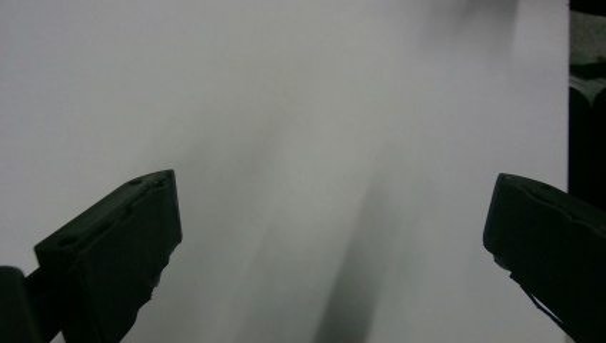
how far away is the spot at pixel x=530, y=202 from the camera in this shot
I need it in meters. 0.073 m, roughly.
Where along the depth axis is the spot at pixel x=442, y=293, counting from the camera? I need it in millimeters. Roughly 143 mm from the viewpoint.
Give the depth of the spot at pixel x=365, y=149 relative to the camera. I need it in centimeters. Maybe 17.1 cm.
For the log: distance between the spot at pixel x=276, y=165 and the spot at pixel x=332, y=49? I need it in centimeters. Looks like 9.1 cm.
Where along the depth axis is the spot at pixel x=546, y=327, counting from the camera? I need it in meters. I'd say 0.142 m.
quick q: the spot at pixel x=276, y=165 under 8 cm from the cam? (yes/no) no
